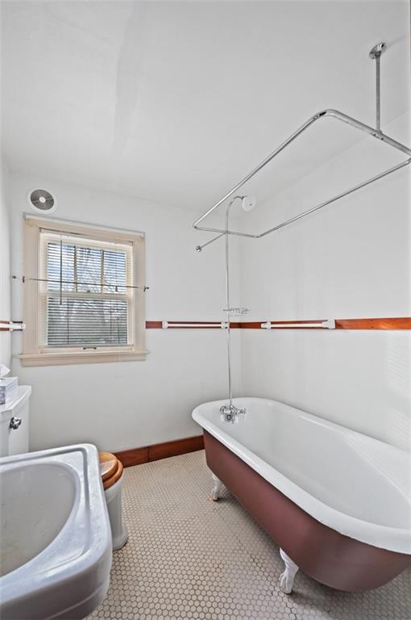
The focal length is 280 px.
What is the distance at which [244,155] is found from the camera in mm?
1951

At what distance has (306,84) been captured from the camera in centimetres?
138

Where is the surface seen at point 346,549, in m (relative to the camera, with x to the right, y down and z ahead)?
(0.51, 0.87, 1.00)

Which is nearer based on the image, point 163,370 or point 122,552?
point 122,552

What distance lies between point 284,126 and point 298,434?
203 cm

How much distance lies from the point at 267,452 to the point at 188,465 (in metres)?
0.72

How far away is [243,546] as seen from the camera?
152 cm

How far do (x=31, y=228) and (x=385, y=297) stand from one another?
254 cm

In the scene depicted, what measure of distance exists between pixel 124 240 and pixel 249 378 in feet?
5.97

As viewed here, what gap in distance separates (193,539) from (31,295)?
1.97m

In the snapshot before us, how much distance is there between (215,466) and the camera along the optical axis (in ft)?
6.12

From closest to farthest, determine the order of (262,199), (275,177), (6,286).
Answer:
(6,286), (275,177), (262,199)

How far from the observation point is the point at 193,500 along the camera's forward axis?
75.4 inches

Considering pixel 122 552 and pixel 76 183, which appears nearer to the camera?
pixel 122 552

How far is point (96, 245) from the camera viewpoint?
2410 millimetres

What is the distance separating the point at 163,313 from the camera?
103 inches

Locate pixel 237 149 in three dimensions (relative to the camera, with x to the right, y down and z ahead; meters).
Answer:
(0.22, -1.09, 1.88)

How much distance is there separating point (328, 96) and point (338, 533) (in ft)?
6.48

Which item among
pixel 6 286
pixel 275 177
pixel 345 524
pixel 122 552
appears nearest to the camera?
pixel 345 524

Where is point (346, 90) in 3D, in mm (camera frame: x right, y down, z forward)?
(720, -1117, 1409)

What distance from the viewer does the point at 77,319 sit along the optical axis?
2.30 m

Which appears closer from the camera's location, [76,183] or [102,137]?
[102,137]

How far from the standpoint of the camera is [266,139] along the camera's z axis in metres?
1.78
